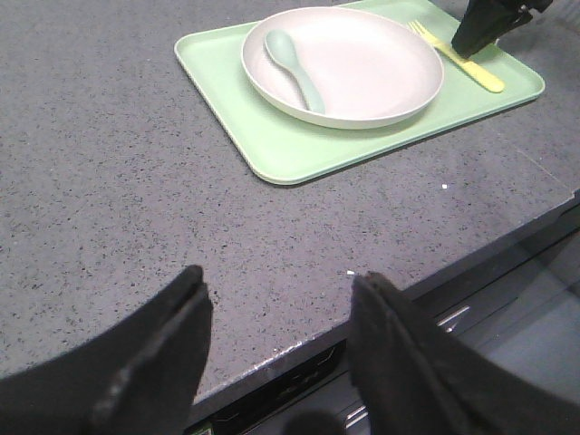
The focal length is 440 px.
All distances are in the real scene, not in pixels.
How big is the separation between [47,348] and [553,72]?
60.0 cm

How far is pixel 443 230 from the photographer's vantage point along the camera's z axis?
14.86 inches

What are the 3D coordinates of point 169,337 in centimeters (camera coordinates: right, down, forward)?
(-2.3, 2.6, 8.4)

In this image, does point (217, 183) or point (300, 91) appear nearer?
point (217, 183)

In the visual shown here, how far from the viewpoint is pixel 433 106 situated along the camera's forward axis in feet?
1.599

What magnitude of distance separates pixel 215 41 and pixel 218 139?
175 millimetres

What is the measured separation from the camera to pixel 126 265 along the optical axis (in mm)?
335

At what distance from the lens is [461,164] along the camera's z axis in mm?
433

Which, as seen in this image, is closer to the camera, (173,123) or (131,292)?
(131,292)

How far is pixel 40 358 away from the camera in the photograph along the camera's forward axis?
28.6 centimetres

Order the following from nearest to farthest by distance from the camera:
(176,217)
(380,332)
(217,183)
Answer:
(380,332) < (176,217) < (217,183)

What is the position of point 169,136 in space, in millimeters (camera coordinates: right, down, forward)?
(-117, -59, 432)

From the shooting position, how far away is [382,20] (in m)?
0.558

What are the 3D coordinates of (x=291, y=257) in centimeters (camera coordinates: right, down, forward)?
(0.0, 4.8, 34.9)

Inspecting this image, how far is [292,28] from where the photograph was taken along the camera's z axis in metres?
0.546

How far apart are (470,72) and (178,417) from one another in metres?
0.534

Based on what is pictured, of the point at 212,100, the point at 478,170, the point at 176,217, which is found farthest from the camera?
the point at 212,100

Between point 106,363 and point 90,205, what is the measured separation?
32.9 centimetres

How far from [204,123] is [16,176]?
17.0cm

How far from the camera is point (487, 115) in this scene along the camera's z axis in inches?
18.98

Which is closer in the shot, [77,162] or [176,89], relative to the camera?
[77,162]

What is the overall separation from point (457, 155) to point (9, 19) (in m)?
0.555

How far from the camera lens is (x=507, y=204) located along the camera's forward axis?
402mm
